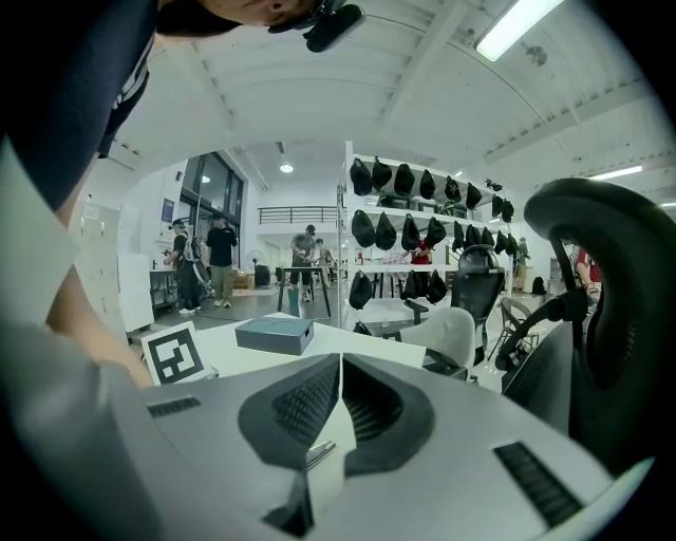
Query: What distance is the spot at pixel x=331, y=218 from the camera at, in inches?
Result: 221.7in
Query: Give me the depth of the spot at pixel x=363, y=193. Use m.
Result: 1.094m
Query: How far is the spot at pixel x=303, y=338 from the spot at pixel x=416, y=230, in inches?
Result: 41.0in
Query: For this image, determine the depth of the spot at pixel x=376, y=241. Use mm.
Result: 1093mm
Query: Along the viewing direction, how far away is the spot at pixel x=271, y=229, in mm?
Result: 5469mm
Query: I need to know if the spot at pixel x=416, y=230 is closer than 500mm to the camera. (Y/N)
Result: N
